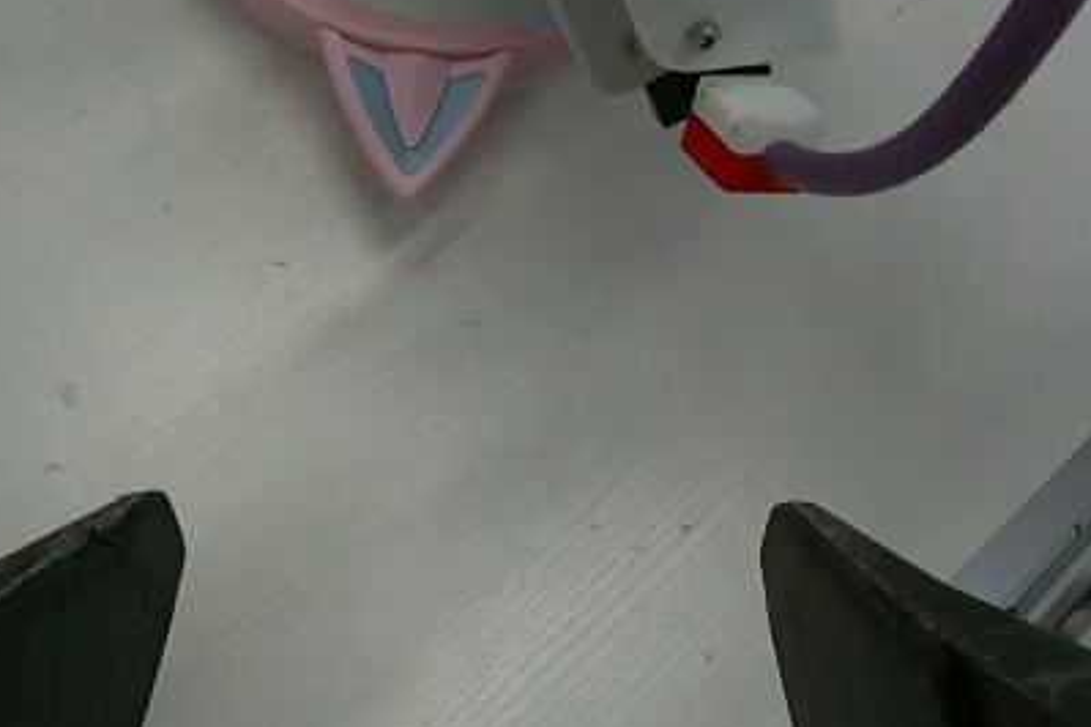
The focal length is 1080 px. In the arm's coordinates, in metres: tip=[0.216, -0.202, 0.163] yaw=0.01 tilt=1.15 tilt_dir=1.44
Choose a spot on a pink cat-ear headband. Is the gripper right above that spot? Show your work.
Pink cat-ear headband: at (411, 80)
Where the gripper would land: (329, 592)
Offset right in the picture ≈ 0.012 m
Offset up in the picture ≈ 0.135 m
Picture right, in the arm's axes = (cos(yaw), sin(yaw)) = (cos(0.01), sin(0.01)) = (1.000, 0.010)
Picture up, in the arm's axes = (-sin(yaw), cos(yaw)) = (-0.010, 1.000)
Move = offset right · picture right + offset up · picture up = 0.012 · (1.000, 0.010) + 0.135 · (-0.010, 1.000) = (0.011, 0.135) m
Target = tip + move = (0.216, -0.202) + (0.011, 0.135) = (0.227, -0.067) m
Length of the move = √(0.011² + 0.135²) = 0.135 m
Lined up (within 0.02 m)? 0.135 ≥ 0.02, so no
